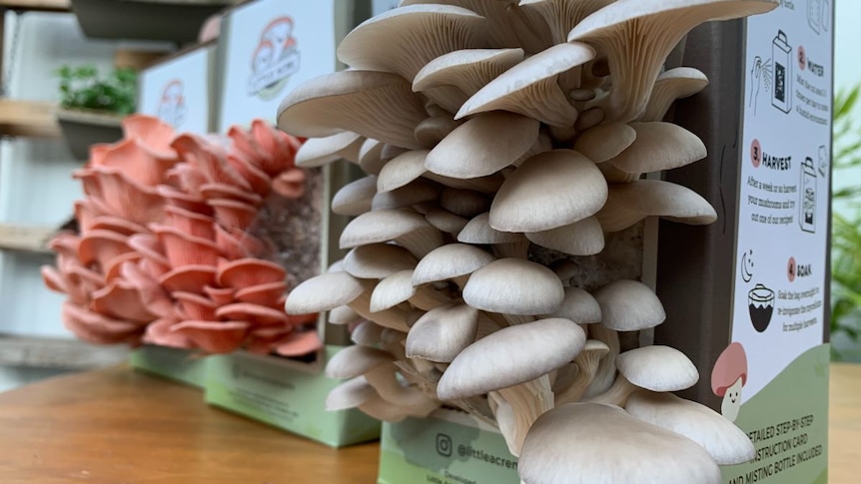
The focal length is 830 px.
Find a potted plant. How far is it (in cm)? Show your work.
Position in the image: (94, 105)
Endpoints: (71, 151), (114, 69)
Apparent size = sqrt((114 - 71)^2 + (151 - 69)^2) = 93 px
Actual size: about 10.4 cm
Distance = focal length * actual size / apparent size = 830 * 10.4 / 93 = 92.8 cm
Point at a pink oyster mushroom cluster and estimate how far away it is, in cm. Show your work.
Position in the image: (180, 242)
Endpoints: (42, 270), (302, 193)
Apparent size = sqrt((302 - 42)^2 + (270 - 193)^2) = 271 px
Actual size: about 18.4 cm
Distance = focal length * actual size / apparent size = 830 * 18.4 / 271 = 56.4 cm
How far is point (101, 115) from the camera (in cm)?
92.4
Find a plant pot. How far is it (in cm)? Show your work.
Position in the image: (88, 130)
Endpoints: (60, 130), (122, 130)
Apparent size = 122 - 60 = 62 px
Actual size: about 7.0 cm
Distance = focal length * actual size / apparent size = 830 * 7.0 / 62 = 93.7 cm
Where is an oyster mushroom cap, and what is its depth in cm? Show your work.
Position in the image: (354, 107)
Endpoints: (280, 107), (424, 109)
Apparent size = sqrt((424 - 280)^2 + (109 - 107)^2) = 144 px
Actual size: about 6.8 cm
Distance = focal length * actual size / apparent size = 830 * 6.8 / 144 = 39.2 cm
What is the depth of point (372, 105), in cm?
39.1
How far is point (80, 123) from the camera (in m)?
0.929
